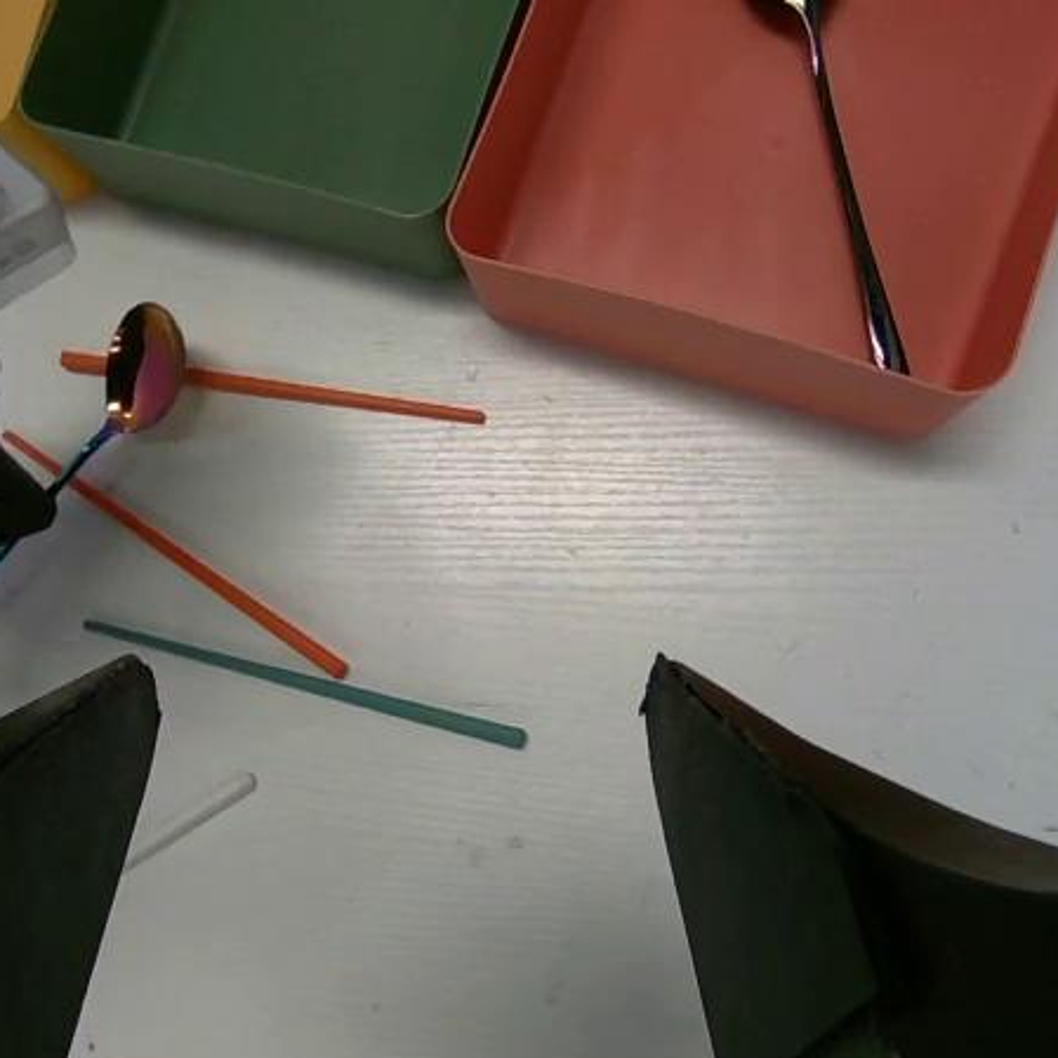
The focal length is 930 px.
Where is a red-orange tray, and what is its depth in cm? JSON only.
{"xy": [675, 177], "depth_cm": 35.4}
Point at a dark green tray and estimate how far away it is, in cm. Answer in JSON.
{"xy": [274, 95], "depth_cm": 39.5}
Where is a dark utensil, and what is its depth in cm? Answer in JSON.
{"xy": [844, 177], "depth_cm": 33.5}
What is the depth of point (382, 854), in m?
0.350
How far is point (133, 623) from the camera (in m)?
0.383
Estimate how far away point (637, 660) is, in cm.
33.9
